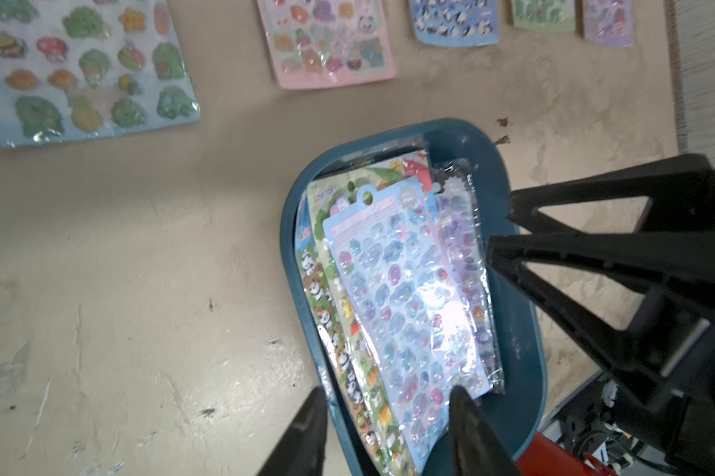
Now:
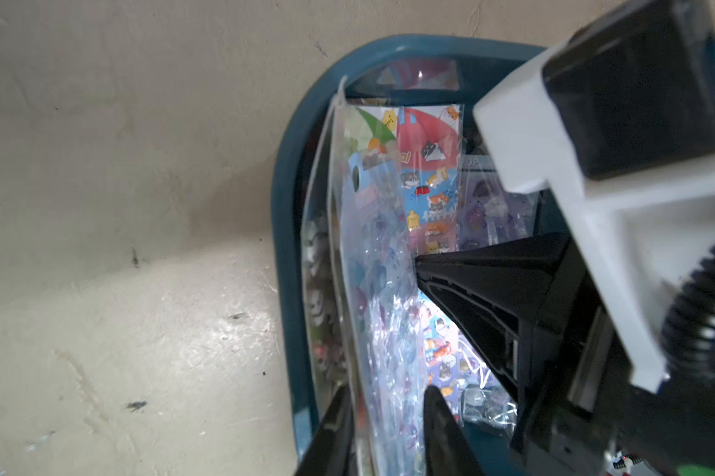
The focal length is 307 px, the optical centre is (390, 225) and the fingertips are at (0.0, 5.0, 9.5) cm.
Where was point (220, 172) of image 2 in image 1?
[263, 245]
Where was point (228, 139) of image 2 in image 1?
[267, 223]
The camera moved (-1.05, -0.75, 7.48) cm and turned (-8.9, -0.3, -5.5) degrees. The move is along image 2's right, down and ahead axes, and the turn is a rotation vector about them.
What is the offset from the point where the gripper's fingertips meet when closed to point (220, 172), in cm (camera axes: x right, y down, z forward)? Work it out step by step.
Same point in image 1: (263, 245)
Lens distortion: small
With the camera's turn undone = (263, 245) rotated by (8.9, 0.3, 5.5) degrees = (265, 185)
Shift in x = 265 - 220 = 45 px
Pixels from centre = 265 - 390 = -125 px
Depth = (focal length · move right - pixels from centre · move ahead) / shift = (307 · (-1.05) - (-125) · 7.48) / 45 = (-322.35 - (-935)) / 45 = 612.65 / 45 = 13.6 cm
Right of the camera ≈ -7.5 cm
Down from the camera ≈ -2.2 cm
Offset = (right, down, depth) - fingertips = (-7.5, -2.2, 13.6) - (0.0, 5.0, 9.5) = (-7.5, -7.2, 4.1) cm
Between the fingers? no
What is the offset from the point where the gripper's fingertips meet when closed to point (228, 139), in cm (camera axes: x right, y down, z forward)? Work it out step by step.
Same point in image 1: (267, 223)
Lens distortion: small
With the camera's turn undone = (267, 223) rotated by (8.9, 0.3, 5.5) degrees = (270, 163)
Shift in x = 270 - 228 = 42 px
Pixels from centre = 270 - 390 = -120 px
Depth = (focal length · move right - pixels from centre · move ahead) / shift = (307 · (-1.05) - (-120) · 7.48) / 42 = (-322.35 - (-897.6)) / 42 = 575.25 / 42 = 13.7 cm
Right of the camera ≈ -7.2 cm
Down from the camera ≈ -3.6 cm
Offset = (right, down, depth) - fingertips = (-7.2, -3.6, 13.7) - (0.0, 5.0, 9.5) = (-7.2, -8.6, 4.2) cm
Between the fingers? no
